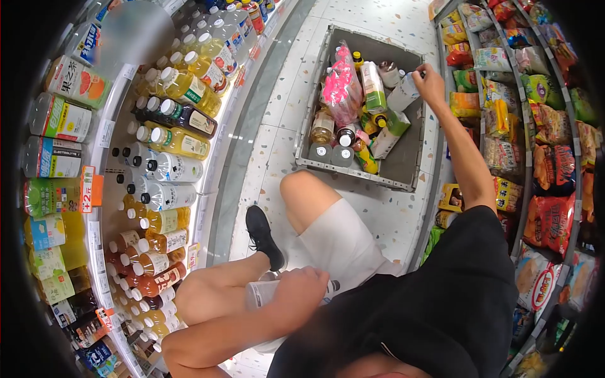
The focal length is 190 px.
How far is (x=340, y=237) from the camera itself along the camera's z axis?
51.2 cm

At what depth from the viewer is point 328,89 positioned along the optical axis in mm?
504

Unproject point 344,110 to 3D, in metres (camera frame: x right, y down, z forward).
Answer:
(0.101, -0.259, 0.579)

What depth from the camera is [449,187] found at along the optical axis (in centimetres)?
72.7

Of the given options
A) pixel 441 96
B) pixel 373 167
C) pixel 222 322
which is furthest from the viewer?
pixel 373 167

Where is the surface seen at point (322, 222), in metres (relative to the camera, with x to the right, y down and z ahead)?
(0.024, 0.085, 0.535)

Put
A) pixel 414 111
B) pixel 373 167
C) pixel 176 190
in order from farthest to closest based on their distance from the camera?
1. pixel 373 167
2. pixel 414 111
3. pixel 176 190

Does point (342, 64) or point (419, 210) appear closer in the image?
point (342, 64)

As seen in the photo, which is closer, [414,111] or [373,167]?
[414,111]

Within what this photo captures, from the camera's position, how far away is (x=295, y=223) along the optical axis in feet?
1.94

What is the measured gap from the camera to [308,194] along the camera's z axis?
575mm

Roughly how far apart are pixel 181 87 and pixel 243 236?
27.74 inches

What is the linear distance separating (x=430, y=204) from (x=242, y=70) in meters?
1.04

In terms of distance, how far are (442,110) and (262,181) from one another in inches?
29.95

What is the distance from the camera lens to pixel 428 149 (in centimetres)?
87.6

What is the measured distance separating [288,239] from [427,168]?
789 mm

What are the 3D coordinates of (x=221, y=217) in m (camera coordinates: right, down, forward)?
(-0.448, 0.128, 0.863)

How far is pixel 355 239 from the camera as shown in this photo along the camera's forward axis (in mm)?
517

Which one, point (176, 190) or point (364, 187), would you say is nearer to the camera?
point (176, 190)

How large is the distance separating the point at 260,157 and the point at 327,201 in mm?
454

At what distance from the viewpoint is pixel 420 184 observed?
88.1cm

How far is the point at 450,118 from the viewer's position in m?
0.39

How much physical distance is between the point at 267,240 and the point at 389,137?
65.0cm
